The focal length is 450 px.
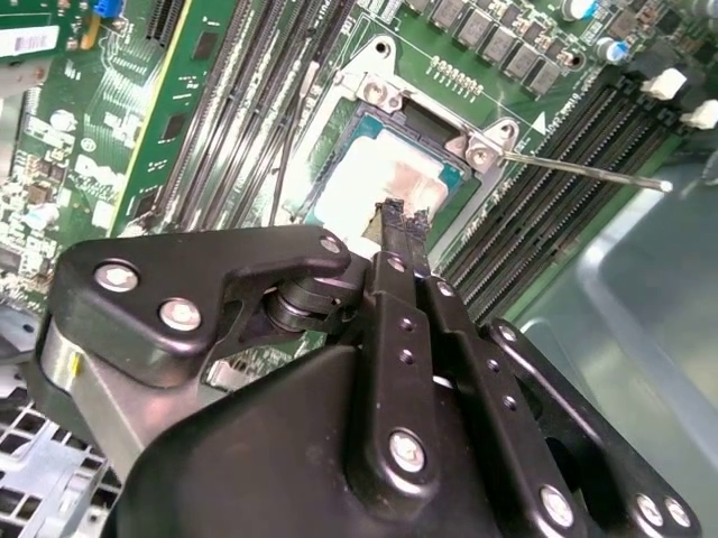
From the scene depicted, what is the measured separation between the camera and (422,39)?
154mm

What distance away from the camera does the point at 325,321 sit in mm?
114

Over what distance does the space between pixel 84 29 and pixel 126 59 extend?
0.70 inches

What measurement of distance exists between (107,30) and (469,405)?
0.552ft

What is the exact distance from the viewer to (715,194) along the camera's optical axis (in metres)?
0.156

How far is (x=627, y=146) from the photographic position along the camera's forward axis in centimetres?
17.0

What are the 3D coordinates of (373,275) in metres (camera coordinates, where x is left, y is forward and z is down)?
(-0.004, 0.112, 0.002)

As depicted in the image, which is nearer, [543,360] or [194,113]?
[543,360]

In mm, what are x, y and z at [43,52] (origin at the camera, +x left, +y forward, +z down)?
(91, 128, -62)

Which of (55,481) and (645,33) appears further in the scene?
(55,481)

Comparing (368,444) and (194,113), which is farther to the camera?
(194,113)

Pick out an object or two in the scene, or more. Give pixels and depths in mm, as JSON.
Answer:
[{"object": "thin metal locking lever", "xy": [582, 170], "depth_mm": 130}]

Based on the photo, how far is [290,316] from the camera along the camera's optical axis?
10.9cm

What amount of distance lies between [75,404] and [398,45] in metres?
0.143

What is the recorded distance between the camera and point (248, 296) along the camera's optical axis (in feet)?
0.314

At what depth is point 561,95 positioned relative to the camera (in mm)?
163

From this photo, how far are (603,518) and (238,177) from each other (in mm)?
157

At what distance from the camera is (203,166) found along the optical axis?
0.175m
